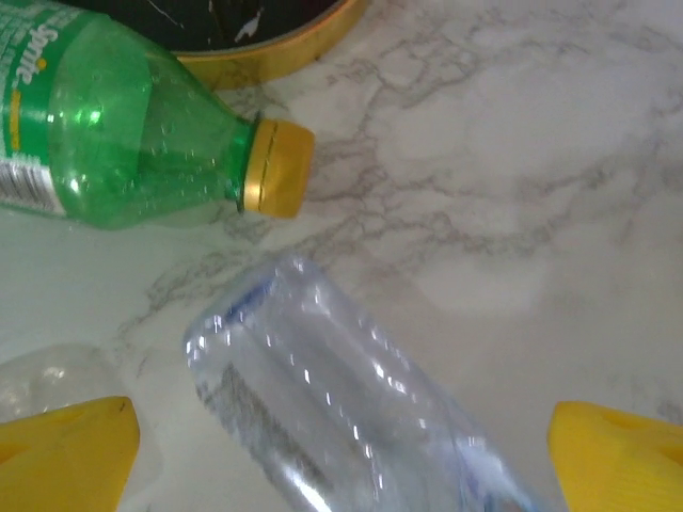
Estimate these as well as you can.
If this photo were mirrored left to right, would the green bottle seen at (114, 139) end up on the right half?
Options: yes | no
yes
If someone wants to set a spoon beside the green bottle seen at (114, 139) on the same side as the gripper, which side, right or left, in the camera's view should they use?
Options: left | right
right
